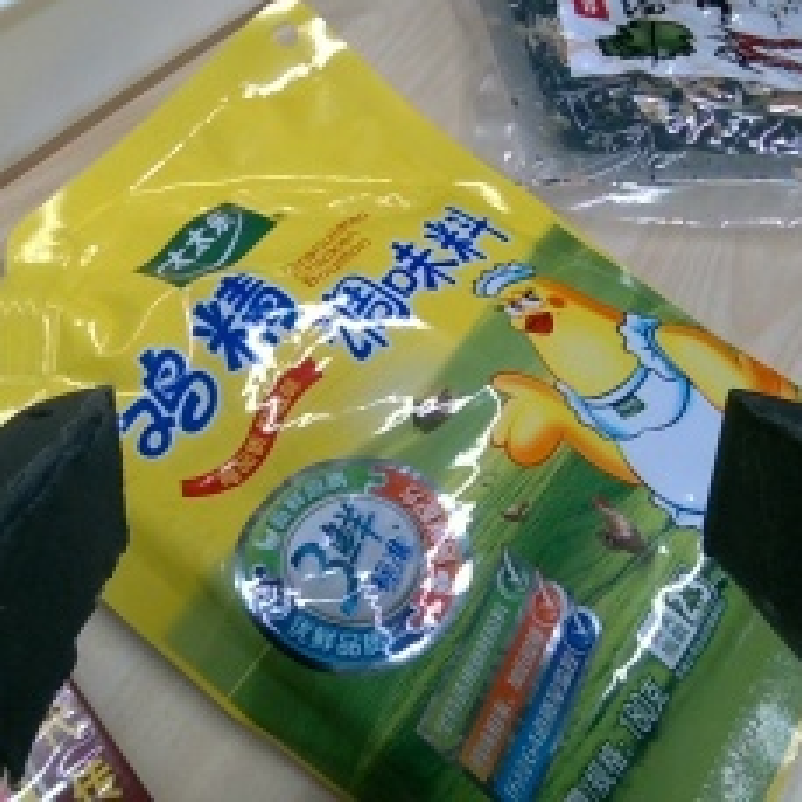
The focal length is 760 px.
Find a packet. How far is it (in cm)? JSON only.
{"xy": [418, 393], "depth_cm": 15.9}
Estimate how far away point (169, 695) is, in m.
0.142
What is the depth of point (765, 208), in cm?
23.7
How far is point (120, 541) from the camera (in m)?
0.096
